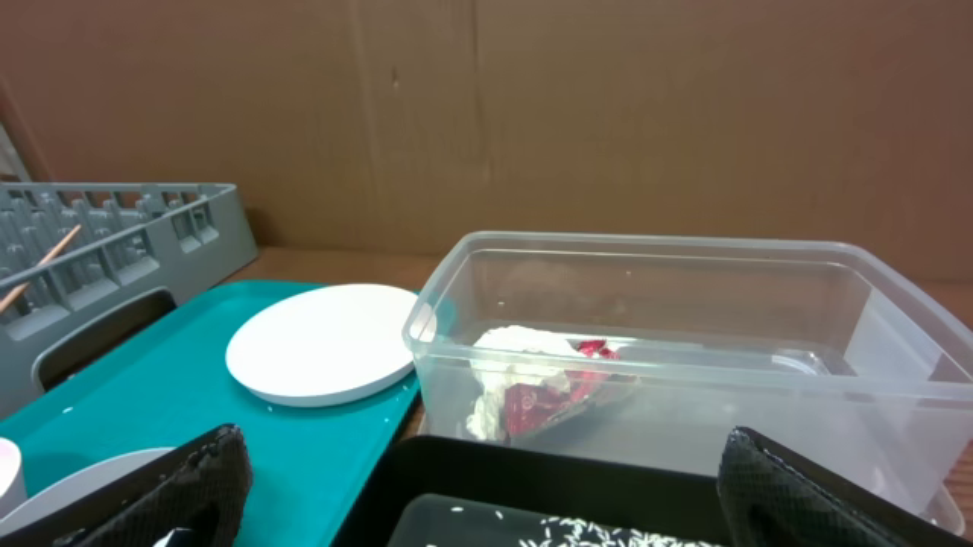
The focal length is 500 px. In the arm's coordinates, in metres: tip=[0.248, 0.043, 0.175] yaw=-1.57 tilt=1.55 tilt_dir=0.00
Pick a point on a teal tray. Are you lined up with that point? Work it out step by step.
Teal tray: at (157, 394)
Spot straight below the gripper: below the picture
Gap right in the picture ≈ -0.287 m
Gap up in the picture ≈ 0.259 m
Picture right, in the arm's axes = (cos(yaw), sin(yaw)) = (cos(-1.57), sin(-1.57)) = (0.001, -1.000)
Picture up, in the arm's axes = (-sin(yaw), cos(yaw)) = (1.000, 0.001)
Move = gap right · picture right + gap up · picture up = -0.287 · (0.001, -1.000) + 0.259 · (1.000, 0.001) = (0.259, 0.287) m
New position = tip + move = (0.248, 0.043) + (0.259, 0.287) = (0.507, 0.330) m
Distance to move = √(0.259² + 0.287²) = 0.387 m
Lined up (within 0.02 m)? 0.387 ≥ 0.02, so no
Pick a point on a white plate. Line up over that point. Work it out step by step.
White plate: at (320, 354)
Spot straight below the gripper: below the picture
Gap right in the picture ≈ -0.157 m
Gap up in the picture ≈ 0.301 m
Picture right, in the arm's axes = (cos(yaw), sin(yaw)) = (cos(-1.57), sin(-1.57)) = (0.001, -1.000)
Picture up, in the arm's axes = (-sin(yaw), cos(yaw)) = (1.000, 0.001)
Move = gap right · picture right + gap up · picture up = -0.157 · (0.001, -1.000) + 0.301 · (1.000, 0.001) = (0.301, 0.157) m
New position = tip + move = (0.248, 0.043) + (0.301, 0.157) = (0.549, 0.200) m
Distance to move = √(0.301² + 0.157²) = 0.339 m
Lined up to begin with (within 0.02 m)? 0.339 ≥ 0.02, so no
